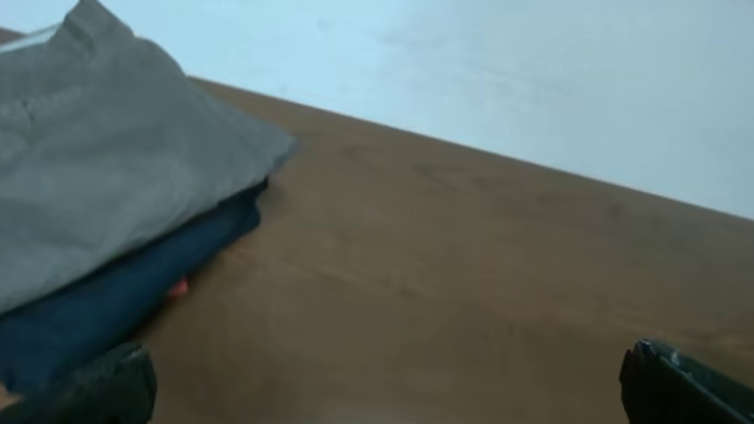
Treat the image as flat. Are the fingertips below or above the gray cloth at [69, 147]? below
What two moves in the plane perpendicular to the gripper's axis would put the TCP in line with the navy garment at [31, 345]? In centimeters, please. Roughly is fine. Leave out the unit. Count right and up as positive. (-23, -15)
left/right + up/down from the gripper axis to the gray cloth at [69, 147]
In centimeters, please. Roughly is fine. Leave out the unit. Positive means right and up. (-24, -6)
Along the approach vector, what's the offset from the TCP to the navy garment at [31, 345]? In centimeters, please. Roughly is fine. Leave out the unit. 17
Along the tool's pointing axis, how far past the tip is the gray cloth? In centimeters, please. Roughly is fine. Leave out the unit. 27
